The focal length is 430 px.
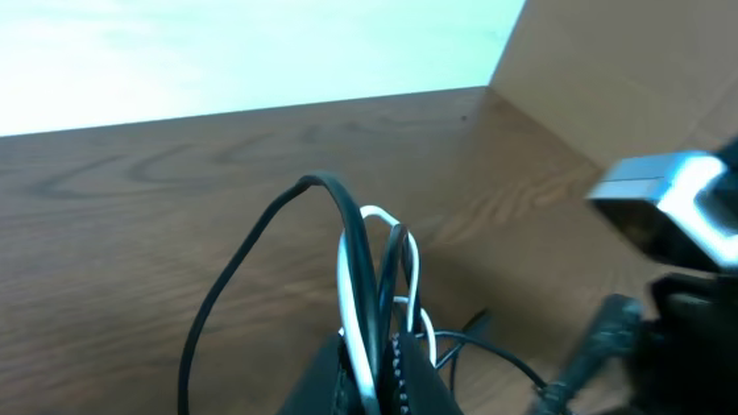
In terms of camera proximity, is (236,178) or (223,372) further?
(236,178)

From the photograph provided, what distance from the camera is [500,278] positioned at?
53.4cm

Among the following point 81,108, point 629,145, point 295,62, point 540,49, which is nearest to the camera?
point 81,108

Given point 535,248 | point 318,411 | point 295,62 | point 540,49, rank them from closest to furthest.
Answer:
point 318,411
point 535,248
point 295,62
point 540,49

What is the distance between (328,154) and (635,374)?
499 mm

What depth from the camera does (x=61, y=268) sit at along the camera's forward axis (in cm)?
38.4

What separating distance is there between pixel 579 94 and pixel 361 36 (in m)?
0.469

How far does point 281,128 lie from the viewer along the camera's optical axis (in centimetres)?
64.6

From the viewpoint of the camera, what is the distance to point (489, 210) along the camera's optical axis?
0.640 metres

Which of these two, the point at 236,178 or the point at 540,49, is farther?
the point at 540,49

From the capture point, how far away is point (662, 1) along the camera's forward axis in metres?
0.709

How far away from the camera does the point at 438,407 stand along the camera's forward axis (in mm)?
64

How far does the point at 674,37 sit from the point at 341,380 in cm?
88.0

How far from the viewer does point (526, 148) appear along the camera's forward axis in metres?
0.832

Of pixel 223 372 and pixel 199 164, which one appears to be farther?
pixel 199 164

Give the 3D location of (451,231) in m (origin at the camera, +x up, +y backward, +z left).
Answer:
(-0.032, -0.577, -0.111)

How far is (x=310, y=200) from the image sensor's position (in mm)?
544

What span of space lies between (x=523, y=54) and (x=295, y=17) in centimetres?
55.2

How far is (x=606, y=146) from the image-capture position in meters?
0.844

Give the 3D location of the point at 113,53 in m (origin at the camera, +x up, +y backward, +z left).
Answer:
(0.180, -0.497, 0.298)

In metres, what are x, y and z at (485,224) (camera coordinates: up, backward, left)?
(-0.024, -0.609, -0.166)

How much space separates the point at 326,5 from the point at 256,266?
1.307 feet

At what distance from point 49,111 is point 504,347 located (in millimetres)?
581
